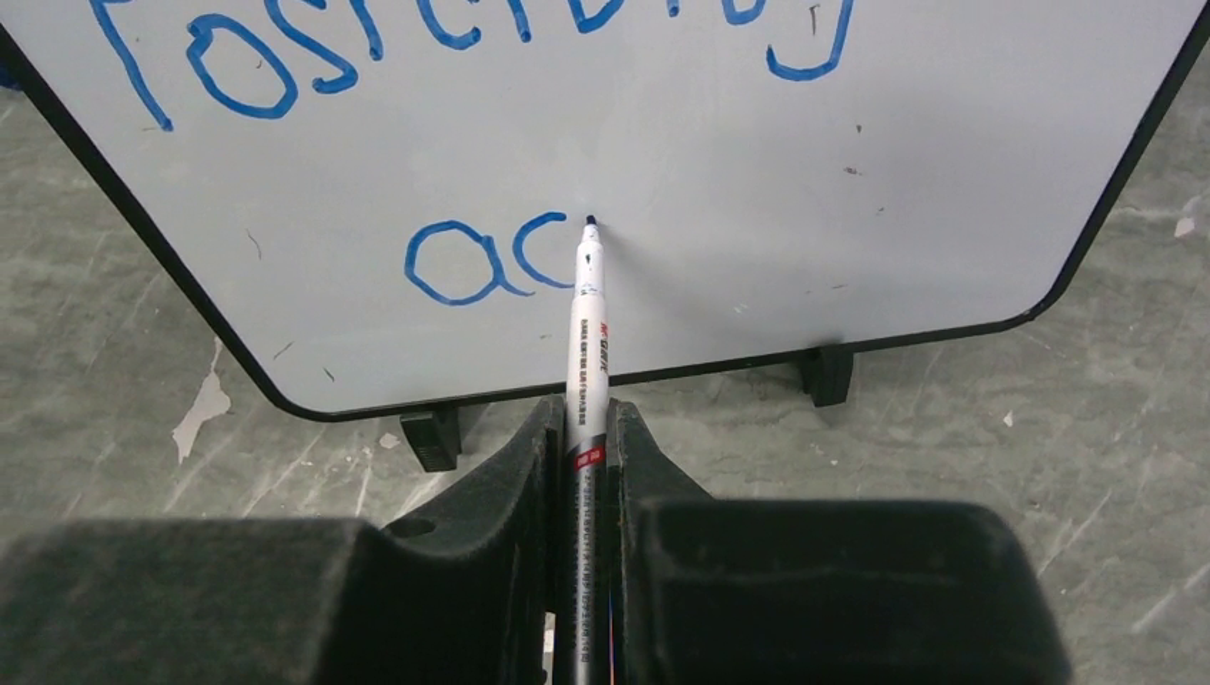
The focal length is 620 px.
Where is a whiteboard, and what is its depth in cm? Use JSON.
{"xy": [838, 160], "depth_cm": 17.8}
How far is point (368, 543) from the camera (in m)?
0.04
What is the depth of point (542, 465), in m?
0.11
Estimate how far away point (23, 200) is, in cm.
27.5
